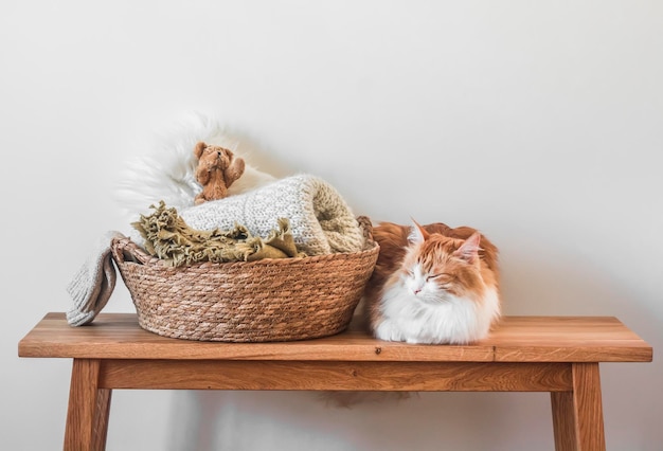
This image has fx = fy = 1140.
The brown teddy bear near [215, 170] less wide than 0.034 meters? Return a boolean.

False

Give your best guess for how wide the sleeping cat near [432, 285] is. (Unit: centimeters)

22.6 centimeters

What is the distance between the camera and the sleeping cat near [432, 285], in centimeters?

194.6 centimeters

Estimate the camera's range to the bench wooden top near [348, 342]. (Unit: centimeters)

195.1 centimeters

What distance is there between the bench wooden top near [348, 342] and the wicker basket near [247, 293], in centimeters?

20.0 centimeters

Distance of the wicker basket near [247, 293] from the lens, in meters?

1.889 meters

